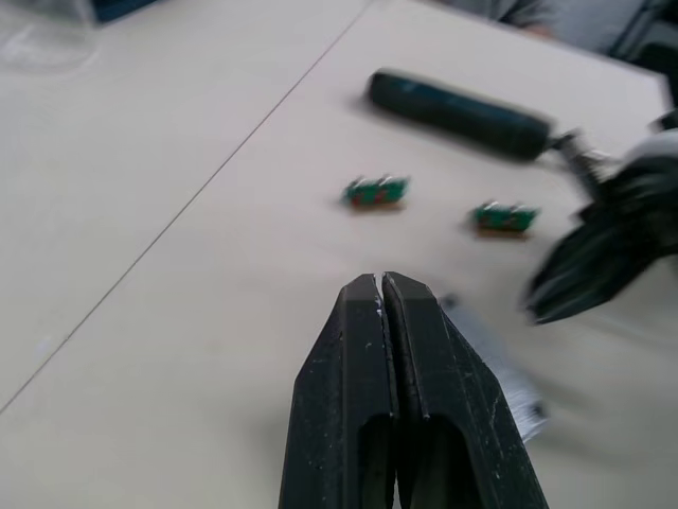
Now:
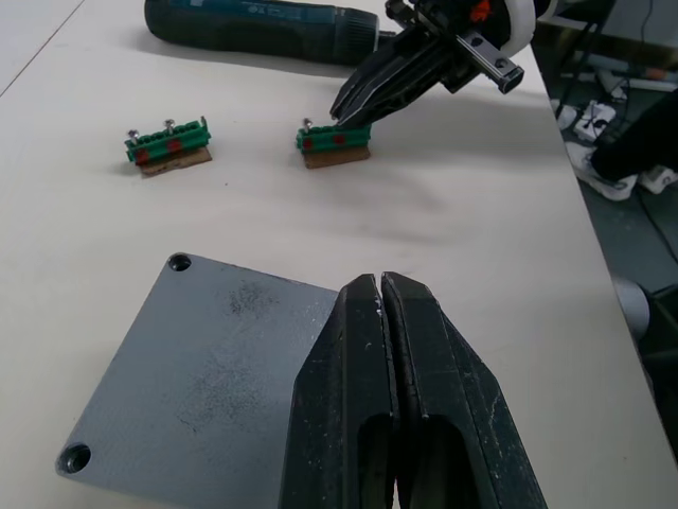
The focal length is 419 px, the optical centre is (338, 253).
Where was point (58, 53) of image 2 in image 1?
[295, 102]
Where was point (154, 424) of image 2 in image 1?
hidden
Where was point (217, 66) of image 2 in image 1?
[410, 136]
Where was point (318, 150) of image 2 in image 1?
[486, 225]
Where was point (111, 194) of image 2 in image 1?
[328, 221]
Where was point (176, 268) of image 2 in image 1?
hidden
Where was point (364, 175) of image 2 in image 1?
[518, 254]
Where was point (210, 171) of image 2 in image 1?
[400, 221]
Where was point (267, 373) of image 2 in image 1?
hidden
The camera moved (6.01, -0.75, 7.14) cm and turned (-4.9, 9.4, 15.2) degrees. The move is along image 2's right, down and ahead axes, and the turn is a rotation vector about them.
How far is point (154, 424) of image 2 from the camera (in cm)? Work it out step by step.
Match in image 1: hidden, so can't triangulate
Depth by eye ≈ 11.7 cm
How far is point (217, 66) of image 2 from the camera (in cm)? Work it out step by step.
Match in image 1: (410, 136)
Lens distortion: small
Corrected for the turn = (410, 136) rotated by (4.9, -9.4, -15.2) degrees = (304, 92)
Shift in x = 304 - 217 = 87 px
Pixels from centre = 304 - 338 = -34 px
Depth = (focal length × move right - pixels from centre × move ahead) / shift = (419 × 6.01 - (-34) × 7.14) / 87 = (2518.19 - (-242.76)) / 87 = 2760.95 / 87 = 31.7 cm
